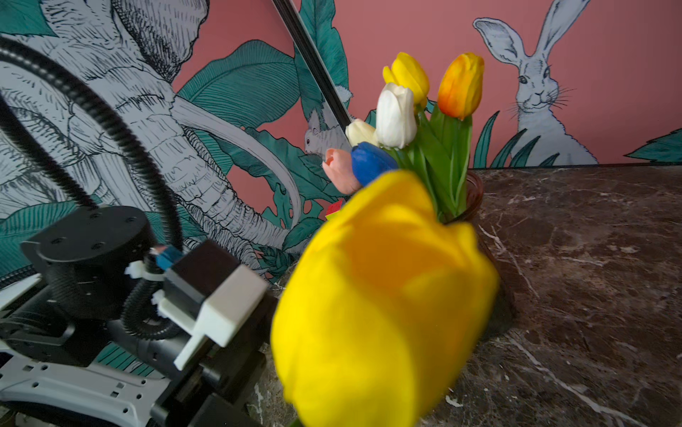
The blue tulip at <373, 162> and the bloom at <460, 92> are 8.7 centimeters apart.
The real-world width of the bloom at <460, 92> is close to 3.2 centimeters.
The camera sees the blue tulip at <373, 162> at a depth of 19.0 centimeters.
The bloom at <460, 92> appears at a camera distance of 19.0 centimeters.
